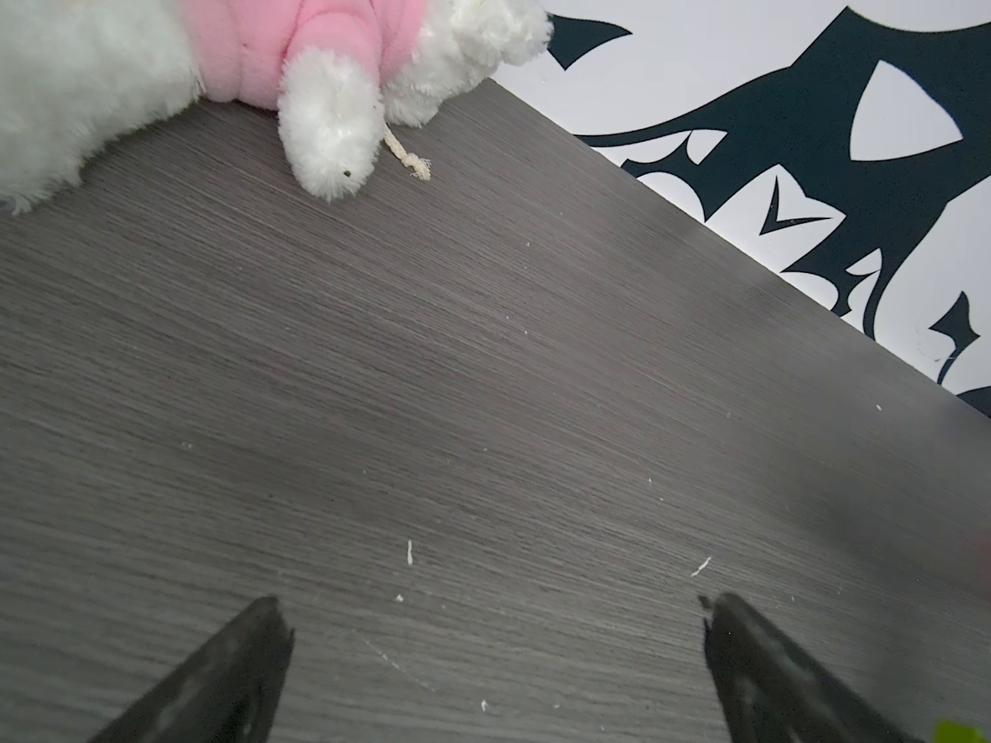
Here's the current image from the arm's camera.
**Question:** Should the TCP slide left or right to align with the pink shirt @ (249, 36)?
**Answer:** left

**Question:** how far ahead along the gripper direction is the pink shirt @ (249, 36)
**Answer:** 18.0 centimeters

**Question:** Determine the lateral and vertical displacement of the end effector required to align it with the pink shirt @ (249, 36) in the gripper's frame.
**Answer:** left 10.9 centimeters, up 12.7 centimeters

